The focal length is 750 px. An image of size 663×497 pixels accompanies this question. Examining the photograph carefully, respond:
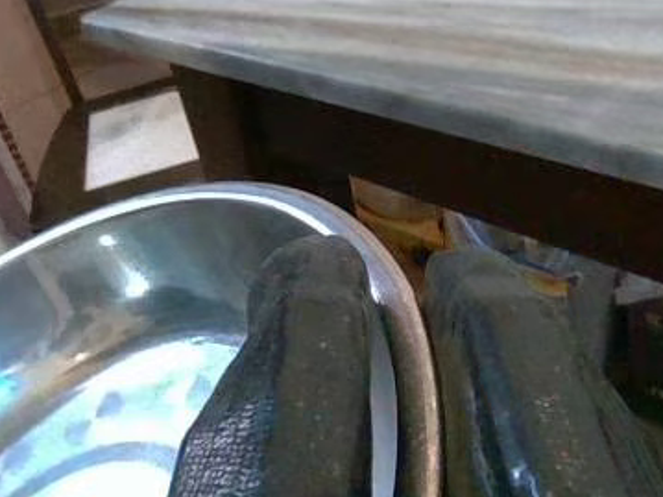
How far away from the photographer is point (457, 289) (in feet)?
0.281

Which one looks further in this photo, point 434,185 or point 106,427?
point 434,185

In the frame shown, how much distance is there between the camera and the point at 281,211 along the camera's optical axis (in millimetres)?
140

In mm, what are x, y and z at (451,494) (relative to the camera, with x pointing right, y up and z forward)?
(12, -25, 76)

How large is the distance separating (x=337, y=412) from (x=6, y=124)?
49.89 inches

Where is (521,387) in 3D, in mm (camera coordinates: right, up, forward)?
(17, -12, 67)

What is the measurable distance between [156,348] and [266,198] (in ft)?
0.183

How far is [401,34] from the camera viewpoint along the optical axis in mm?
396

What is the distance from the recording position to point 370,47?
1.282ft

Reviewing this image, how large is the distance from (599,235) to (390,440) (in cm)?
29.0

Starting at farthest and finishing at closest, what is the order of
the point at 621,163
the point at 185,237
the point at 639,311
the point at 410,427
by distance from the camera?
the point at 639,311 → the point at 621,163 → the point at 185,237 → the point at 410,427

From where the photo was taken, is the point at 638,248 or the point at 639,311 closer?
the point at 638,248

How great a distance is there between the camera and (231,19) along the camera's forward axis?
46.5 cm

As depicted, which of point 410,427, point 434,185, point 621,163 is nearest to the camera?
point 410,427

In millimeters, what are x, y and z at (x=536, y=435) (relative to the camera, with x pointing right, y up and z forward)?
(17, -15, 63)

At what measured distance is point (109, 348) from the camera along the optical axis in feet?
0.594

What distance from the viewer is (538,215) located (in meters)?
0.367

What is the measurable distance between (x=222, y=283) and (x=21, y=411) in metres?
0.061

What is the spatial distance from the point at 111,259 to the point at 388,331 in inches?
3.85

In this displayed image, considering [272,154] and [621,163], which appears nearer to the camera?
[621,163]

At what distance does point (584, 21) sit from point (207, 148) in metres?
0.296

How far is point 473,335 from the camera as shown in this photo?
76 millimetres

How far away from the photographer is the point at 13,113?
1.201 metres
